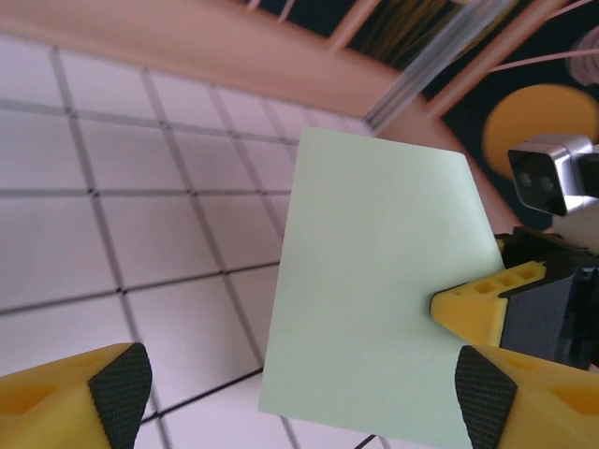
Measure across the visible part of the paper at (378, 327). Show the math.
True size ≈ 17.9 cm
Edges: (361, 430), (411, 145)
Apparent size = √((411 - 361)² + (430 - 145)²) = 289 px
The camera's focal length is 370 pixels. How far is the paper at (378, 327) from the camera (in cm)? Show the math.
Depth = focal length × true size / apparent size = 370 × 17.9 / 289 = 22.9 cm
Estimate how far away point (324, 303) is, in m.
0.22
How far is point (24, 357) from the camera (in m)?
0.24
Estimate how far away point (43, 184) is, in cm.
31.2
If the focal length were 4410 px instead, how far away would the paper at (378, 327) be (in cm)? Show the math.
Depth = focal length × true size / apparent size = 4410 × 17.9 / 289 = 273.1 cm
